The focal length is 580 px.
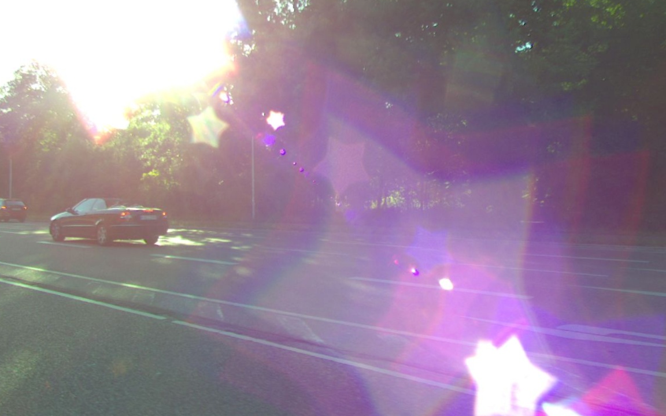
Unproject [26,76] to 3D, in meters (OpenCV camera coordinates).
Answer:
(-30.65, -12.75, 56.21)

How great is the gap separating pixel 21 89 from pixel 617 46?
53.6 m

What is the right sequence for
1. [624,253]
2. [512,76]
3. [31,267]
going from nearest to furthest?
[31,267], [624,253], [512,76]

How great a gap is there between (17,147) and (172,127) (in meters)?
27.0

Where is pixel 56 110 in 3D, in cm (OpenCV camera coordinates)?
(-2810, -962, 5732)

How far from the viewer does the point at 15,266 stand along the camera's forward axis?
11473 millimetres

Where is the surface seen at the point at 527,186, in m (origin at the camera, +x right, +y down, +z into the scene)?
(8.03, -0.89, 24.15)

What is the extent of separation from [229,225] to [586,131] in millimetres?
16723

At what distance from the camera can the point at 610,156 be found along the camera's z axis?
18.2 m

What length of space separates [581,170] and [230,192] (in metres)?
21.4

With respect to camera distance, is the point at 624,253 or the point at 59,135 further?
the point at 59,135

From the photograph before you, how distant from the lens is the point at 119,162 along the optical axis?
44.5 meters

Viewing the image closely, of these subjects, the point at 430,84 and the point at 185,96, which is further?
the point at 185,96

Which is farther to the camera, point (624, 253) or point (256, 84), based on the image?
point (256, 84)

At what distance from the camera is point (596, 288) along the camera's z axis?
29.2 ft

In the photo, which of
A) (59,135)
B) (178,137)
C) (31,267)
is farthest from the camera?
(59,135)

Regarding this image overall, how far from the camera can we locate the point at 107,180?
4386 cm

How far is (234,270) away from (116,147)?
4028cm

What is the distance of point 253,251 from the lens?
15.0 meters

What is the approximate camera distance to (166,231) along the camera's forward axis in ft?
48.1

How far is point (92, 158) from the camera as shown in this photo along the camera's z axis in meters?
45.7

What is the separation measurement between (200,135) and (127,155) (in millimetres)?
14551

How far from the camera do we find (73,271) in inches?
421
